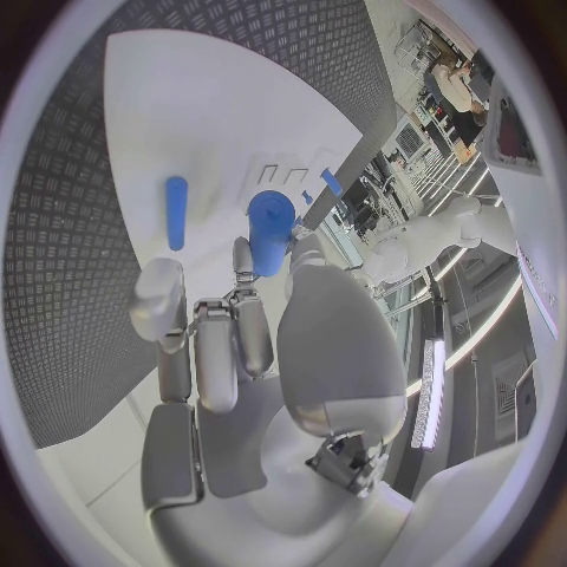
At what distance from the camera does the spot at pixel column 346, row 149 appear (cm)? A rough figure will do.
About 25 centimetres.
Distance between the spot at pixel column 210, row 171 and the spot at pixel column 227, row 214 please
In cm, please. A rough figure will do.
About 6 centimetres.
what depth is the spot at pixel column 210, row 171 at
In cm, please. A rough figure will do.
About 10 centimetres.
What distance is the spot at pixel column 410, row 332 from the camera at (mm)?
About 1826 millimetres.
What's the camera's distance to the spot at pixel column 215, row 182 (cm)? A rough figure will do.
About 11 centimetres.
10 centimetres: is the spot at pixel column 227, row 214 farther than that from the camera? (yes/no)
Yes.
